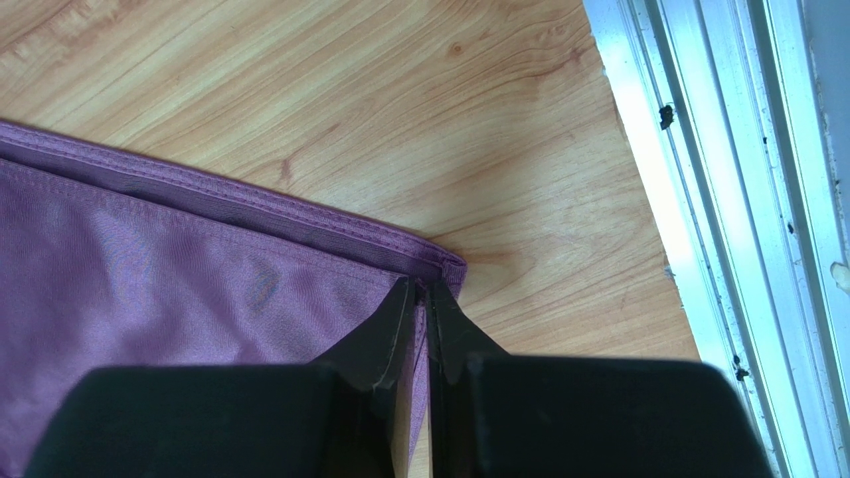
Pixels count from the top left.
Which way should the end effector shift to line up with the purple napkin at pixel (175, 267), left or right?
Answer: Left.
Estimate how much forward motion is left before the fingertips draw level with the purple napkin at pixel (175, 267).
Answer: 0.6 inches.
